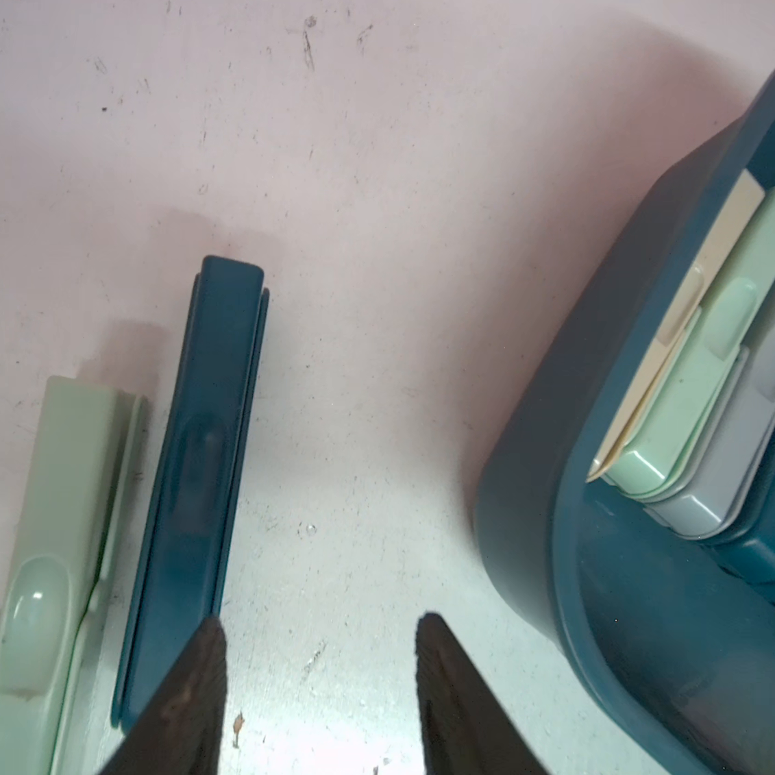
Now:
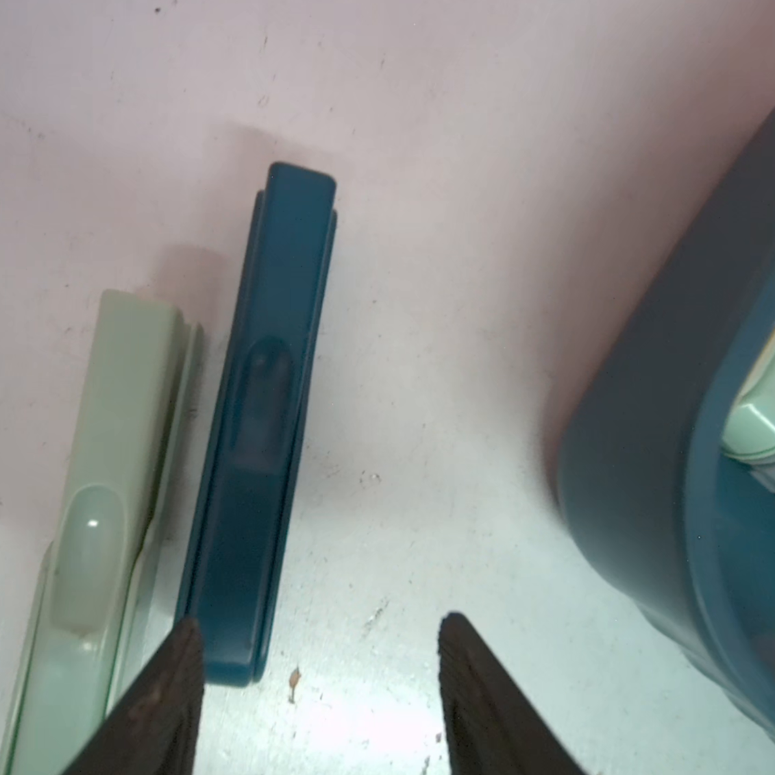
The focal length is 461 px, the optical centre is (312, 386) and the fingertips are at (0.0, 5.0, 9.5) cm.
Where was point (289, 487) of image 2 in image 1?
[224, 546]
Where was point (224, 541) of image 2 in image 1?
[163, 601]
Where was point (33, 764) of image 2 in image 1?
out of view
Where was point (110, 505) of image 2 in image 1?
[55, 575]
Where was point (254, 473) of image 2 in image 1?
[190, 536]
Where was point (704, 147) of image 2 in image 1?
[596, 221]
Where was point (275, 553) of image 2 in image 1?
[213, 607]
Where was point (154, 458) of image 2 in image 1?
[97, 528]
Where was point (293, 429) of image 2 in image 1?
[228, 493]
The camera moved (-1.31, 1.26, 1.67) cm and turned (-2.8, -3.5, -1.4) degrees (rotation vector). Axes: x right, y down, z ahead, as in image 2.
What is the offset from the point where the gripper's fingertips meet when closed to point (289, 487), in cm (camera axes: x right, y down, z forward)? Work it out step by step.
In image 1: (224, 546)
Lens distortion: small
Corrected for the turn = (224, 546) rotated by (2.8, 3.5, 1.4) degrees = (251, 518)
Parallax in x = 251 − 289 = -38 px
Pixels from centre = 251 − 312 = -61 px
Depth = (focal length × move right − pixels from centre × move ahead) ÷ parallax = (461 × (-1.31) − (-61) × 1.67) ÷ (-38) = (-603.91 − (-101.87)) ÷ (-38) = -502.04 ÷ (-38) = 13.2 cm
Right of the camera ≈ -0.7 cm
Down from the camera ≈ 2.7 cm
From the fingertips = (right, down, depth) − fingertips = (-0.7, 2.7, 13.2) − (0.0, 5.0, 9.5) = (-0.7, -2.3, 3.7) cm
If I closed now, would that point be between the fingertips? no
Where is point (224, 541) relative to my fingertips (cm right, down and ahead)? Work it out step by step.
In image 1: (163, 601)
Lens distortion: small
Corrected for the turn = (163, 601) rotated by (2.8, 3.5, 1.4) degrees = (192, 567)
Parallax in x = 192 − 224 = -32 px
Pixels from centre = 192 − 312 = -120 px
Depth = (focal length × move right − pixels from centre × move ahead) ÷ parallax = (461 × (-1.31) − (-120) × 1.67) ÷ (-32) = (-603.91 − (-200.4)) ÷ (-32) = -403.51 ÷ (-32) = 12.6 cm
Right of the camera ≈ -2.4 cm
Down from the camera ≈ 4.0 cm
From the fingertips = (right, down, depth) − fingertips = (-2.4, 4.0, 12.6) − (0.0, 5.0, 9.5) = (-2.4, -1.0, 3.1) cm
If I closed now, would that point be between the fingertips? no
